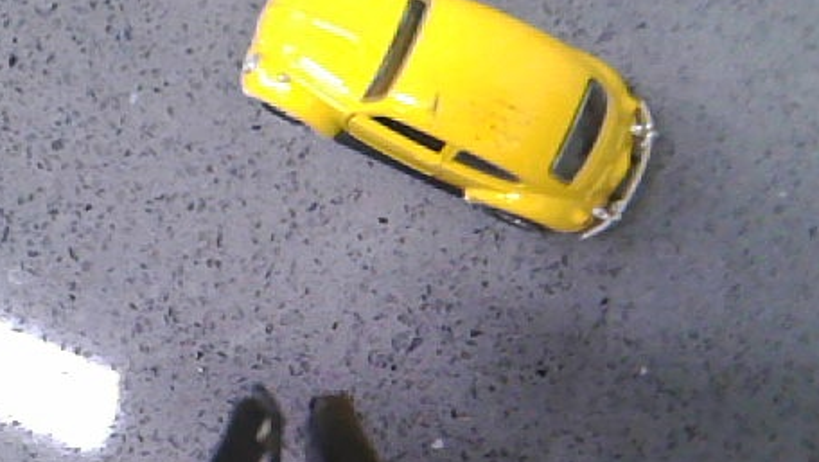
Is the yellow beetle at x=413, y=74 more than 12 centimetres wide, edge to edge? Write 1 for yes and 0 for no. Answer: 0
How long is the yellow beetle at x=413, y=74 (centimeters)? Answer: 11.0 centimetres.
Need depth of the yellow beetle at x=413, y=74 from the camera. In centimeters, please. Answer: 21.3 centimetres.
